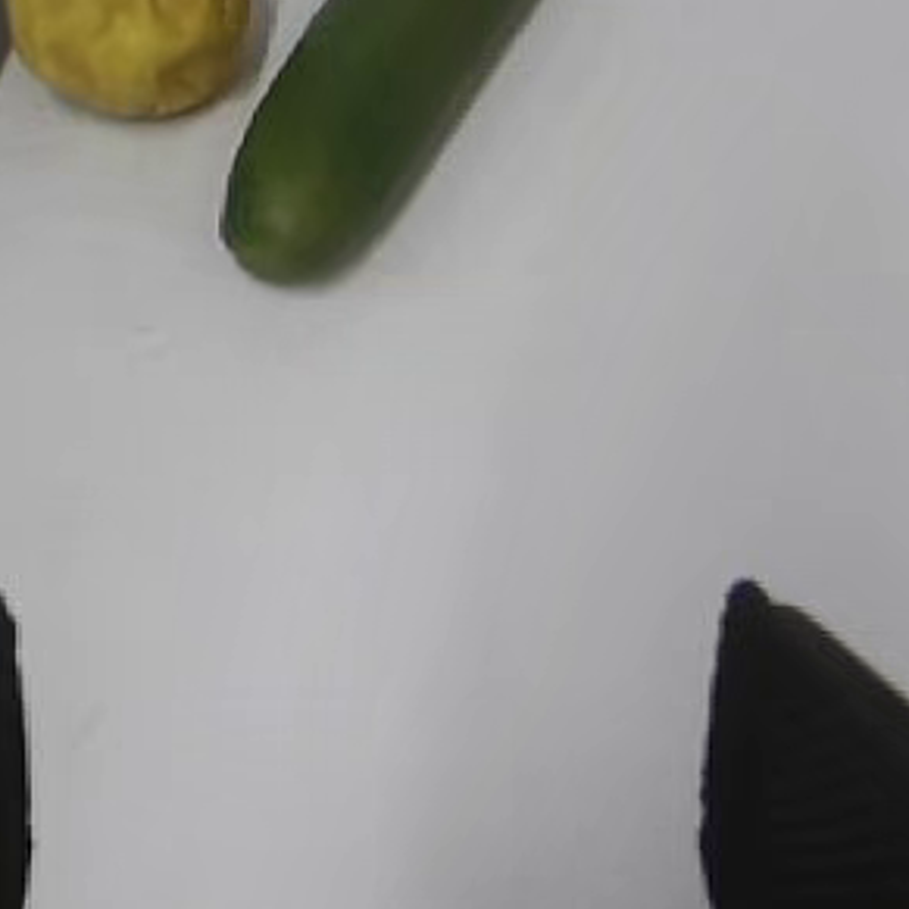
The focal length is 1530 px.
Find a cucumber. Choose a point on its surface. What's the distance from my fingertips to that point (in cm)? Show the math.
Where the fingertips would meet: at (363, 714), depth ≈ 12.1 cm
Cucumber: at (388, 60), depth ≈ 41.0 cm
Ahead = object depth - fingertip depth = 41.0 - 12.1 = 28.9 cm
Right of the fingertips ≈ 0.4 cm
Down from the fingertips ≈ -11.4 cm
Distance = sqrt(ahead^2 + right^2 + down^2) = sqrt(28.9^2 + 0.4^2 + (-11.4)^2) = 31.1 cm
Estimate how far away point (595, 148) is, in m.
0.44
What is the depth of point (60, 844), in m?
0.34
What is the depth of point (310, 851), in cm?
33.3
